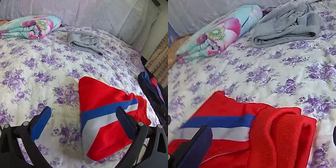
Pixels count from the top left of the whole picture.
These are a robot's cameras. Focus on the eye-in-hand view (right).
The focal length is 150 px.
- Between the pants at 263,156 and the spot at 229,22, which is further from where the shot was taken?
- the spot at 229,22
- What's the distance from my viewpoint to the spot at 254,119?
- 17.1 centimeters
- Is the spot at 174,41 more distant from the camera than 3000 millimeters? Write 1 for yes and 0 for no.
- 0
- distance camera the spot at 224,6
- 93.4 centimeters
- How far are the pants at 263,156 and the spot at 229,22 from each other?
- 66.4 centimeters
